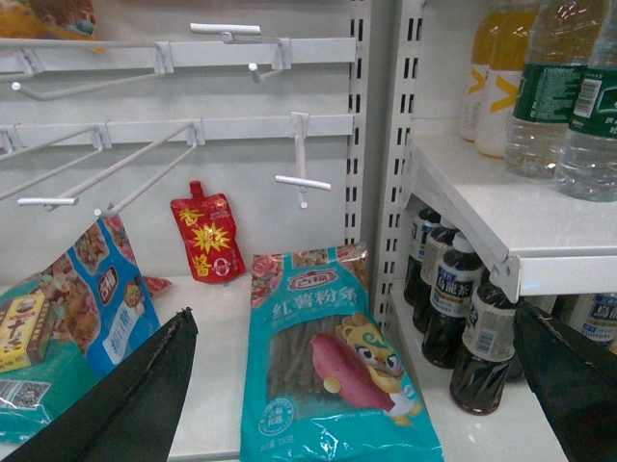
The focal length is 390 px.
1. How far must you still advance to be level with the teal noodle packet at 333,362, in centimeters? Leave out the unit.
23.8
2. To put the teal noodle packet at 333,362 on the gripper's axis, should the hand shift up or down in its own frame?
down
